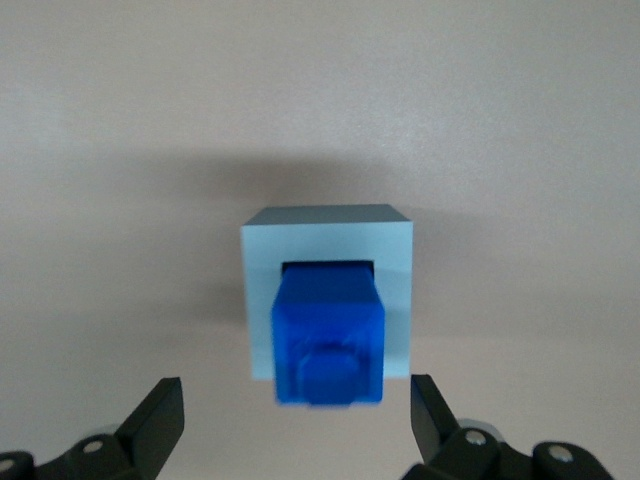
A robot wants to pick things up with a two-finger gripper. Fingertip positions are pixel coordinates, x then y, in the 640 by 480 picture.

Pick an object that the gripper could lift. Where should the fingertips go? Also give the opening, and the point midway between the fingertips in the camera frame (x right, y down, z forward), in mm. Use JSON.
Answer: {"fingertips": [[244, 298], [411, 366]], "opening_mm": 82, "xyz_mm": [2, 42, 174]}

